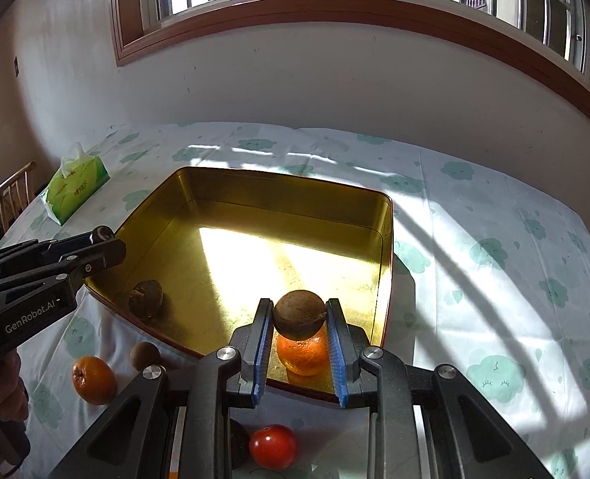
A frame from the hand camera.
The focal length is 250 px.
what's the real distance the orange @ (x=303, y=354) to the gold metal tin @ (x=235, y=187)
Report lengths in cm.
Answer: 19.2cm
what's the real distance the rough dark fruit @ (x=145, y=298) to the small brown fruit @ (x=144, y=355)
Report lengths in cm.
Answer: 5.0cm
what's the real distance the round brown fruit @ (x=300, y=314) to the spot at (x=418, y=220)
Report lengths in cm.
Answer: 21.5cm
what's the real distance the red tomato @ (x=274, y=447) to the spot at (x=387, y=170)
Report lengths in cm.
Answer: 34.7cm
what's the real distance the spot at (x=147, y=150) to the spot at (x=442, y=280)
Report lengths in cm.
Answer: 54.8cm
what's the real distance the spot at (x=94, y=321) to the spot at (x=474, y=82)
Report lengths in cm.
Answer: 71.4cm
